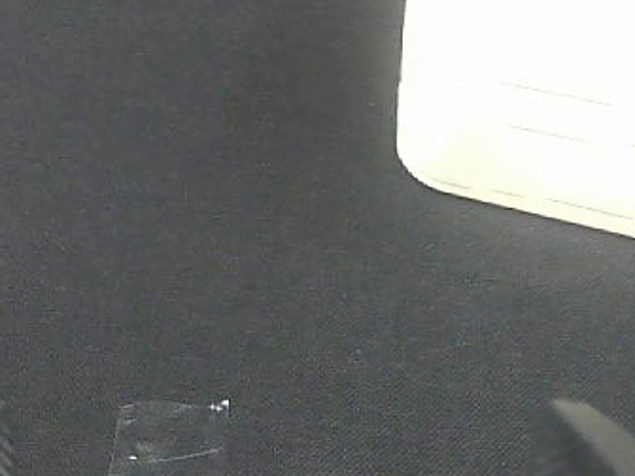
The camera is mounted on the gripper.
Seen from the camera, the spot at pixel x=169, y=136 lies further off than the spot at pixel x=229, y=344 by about 7.1 centimeters.
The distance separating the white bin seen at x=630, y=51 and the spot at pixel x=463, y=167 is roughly 10.1 centimeters.
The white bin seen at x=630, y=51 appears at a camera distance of 35.4 centimeters.
